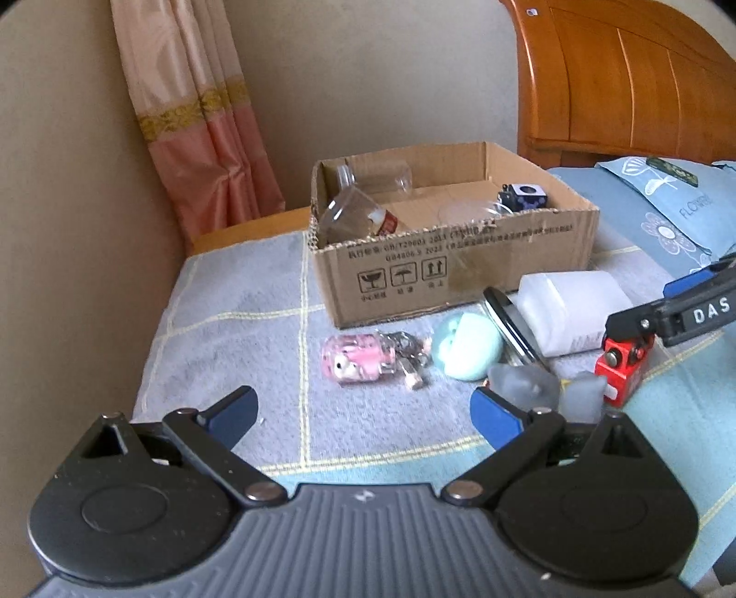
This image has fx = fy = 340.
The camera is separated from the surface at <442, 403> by 21.7 cm.
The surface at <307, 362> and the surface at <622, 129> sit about 103.9 cm from each other.
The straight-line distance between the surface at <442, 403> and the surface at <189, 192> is 66.3 cm.
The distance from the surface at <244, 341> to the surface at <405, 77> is 84.4 cm.
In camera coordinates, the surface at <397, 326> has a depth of 27.6 cm.
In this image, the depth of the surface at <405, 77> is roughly 76.9 cm.
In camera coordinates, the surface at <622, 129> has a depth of 66.5 cm.
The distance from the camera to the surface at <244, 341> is 27.9 cm.
